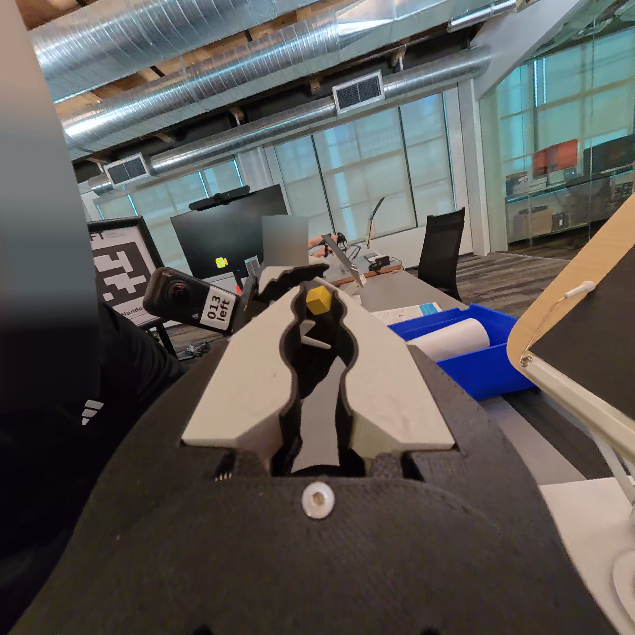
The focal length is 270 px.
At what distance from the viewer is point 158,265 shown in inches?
32.04

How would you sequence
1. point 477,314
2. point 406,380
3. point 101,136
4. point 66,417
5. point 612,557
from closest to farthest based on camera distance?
point 406,380
point 612,557
point 66,417
point 477,314
point 101,136

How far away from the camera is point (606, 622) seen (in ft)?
0.132

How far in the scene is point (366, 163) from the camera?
480.3cm

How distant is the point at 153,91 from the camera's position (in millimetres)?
2757

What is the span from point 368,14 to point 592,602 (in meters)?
3.795

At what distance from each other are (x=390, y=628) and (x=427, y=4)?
12.915 feet

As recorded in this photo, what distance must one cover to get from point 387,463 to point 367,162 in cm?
558.8

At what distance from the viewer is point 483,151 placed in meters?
4.312

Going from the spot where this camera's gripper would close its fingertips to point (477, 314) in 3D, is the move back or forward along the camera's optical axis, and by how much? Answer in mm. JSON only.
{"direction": "forward", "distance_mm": 447}

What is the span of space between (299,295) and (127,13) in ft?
10.471

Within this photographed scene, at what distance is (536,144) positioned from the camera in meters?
4.141

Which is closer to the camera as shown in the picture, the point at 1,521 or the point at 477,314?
the point at 1,521

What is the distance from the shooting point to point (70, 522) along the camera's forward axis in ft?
0.929

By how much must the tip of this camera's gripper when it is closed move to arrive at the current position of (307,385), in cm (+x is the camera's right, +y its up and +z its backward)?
(-0.9, -7.5, -8.2)

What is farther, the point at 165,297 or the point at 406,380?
the point at 165,297

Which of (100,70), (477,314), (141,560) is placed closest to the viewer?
(141,560)

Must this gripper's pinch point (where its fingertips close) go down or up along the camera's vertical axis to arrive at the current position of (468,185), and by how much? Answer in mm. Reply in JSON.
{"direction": "up", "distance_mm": 2288}

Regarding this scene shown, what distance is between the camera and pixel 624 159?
3612mm

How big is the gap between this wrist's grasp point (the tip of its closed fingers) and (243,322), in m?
0.112

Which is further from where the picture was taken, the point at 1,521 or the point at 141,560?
the point at 1,521

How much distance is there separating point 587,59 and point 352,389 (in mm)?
6400

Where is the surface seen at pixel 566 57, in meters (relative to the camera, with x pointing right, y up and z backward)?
(3.532, 3.696, -3.781)

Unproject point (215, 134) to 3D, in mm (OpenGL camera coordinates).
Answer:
(-1583, 2834, -4132)

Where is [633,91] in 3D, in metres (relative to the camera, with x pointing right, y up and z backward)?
(4.423, 3.164, -3.728)

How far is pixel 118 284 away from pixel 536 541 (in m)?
0.911

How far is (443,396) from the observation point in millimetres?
75
